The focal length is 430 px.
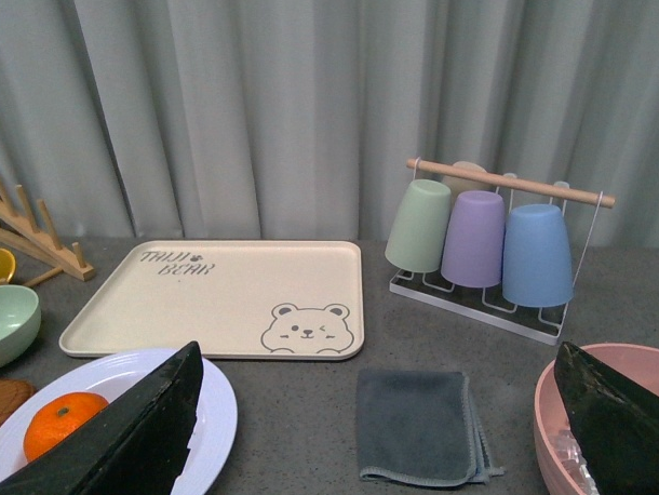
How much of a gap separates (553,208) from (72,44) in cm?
70.4

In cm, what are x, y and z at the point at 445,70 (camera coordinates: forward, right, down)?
(67.0, 18.1, -27.5)

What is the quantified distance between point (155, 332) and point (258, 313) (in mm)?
137

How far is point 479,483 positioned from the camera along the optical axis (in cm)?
37.3

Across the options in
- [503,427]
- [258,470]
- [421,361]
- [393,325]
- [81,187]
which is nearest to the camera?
[258,470]

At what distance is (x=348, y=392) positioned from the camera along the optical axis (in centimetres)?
47.0

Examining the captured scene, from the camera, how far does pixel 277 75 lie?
635 millimetres

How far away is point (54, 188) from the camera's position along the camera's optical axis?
74.7 centimetres

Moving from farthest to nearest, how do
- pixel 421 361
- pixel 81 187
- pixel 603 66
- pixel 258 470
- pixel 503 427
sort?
pixel 81 187, pixel 603 66, pixel 421 361, pixel 503 427, pixel 258 470

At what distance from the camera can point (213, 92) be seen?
0.638m

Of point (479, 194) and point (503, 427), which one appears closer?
point (503, 427)

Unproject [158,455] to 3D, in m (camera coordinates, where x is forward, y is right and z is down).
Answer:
(0.080, -0.032, 0.039)

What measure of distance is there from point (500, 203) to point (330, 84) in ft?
0.987

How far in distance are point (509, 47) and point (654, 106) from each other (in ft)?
0.771

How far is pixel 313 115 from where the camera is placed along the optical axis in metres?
0.650

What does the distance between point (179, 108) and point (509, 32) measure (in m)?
0.507

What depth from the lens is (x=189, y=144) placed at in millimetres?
706

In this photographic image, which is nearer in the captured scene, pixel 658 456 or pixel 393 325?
pixel 658 456

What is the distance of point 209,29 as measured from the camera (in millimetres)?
593

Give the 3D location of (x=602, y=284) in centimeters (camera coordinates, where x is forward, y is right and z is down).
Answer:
(64.2, 41.4, 5.7)

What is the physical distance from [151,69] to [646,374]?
2.411ft

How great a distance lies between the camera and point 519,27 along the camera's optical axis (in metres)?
0.631
